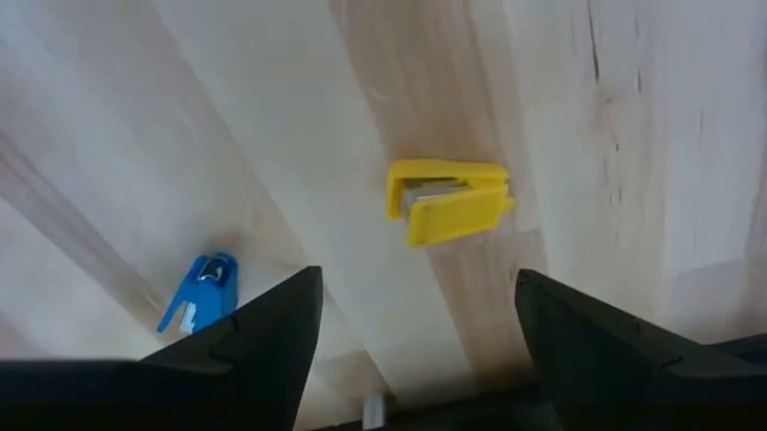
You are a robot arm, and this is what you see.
Estimate the left/right move needed to align the gripper with the yellow stapler. (Unit: cm)
=> Right: 0.8 centimeters
In the wrist camera's image, what's the vertical gap between the yellow stapler and the gripper's pointing direction? (Unit: cm)
=> Up: 2.0 centimeters
